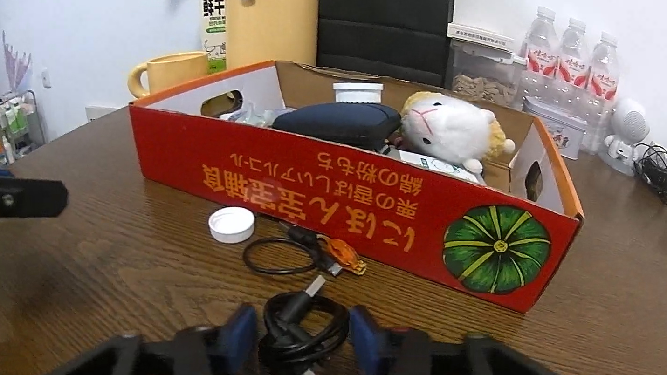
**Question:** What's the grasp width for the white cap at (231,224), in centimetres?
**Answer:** 3.1

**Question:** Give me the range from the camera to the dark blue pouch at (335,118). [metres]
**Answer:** 0.207

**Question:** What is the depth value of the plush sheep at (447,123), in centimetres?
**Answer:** 21.2

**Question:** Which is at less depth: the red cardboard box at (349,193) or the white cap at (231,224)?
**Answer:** red cardboard box

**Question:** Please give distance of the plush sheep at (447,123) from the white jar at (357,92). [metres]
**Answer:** 0.080

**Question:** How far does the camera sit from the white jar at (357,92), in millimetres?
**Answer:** 257

